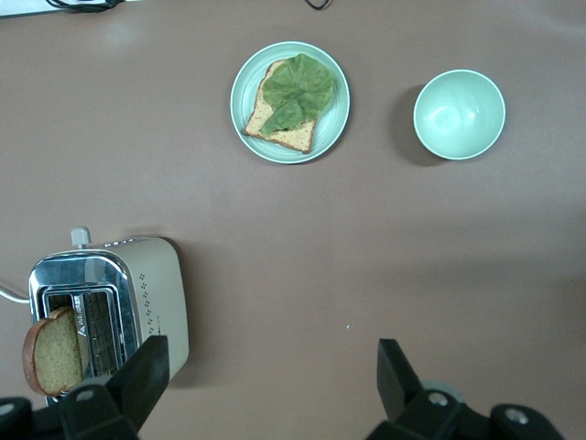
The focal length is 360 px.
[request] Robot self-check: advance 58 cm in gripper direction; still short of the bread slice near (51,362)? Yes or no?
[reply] No
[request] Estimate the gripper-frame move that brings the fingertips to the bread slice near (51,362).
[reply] 31.2 cm left, 14.6 cm down and 28.7 cm forward
